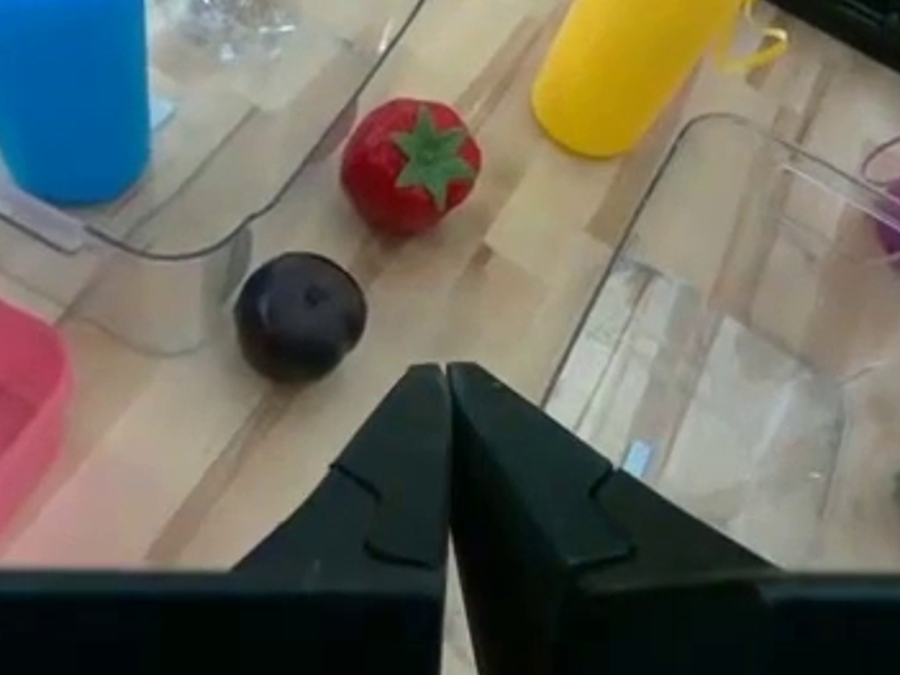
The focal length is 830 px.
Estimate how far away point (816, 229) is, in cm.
49.4
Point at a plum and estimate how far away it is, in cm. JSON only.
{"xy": [301, 316], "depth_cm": 34.6}
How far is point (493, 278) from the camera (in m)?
0.433
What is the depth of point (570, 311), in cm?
43.2
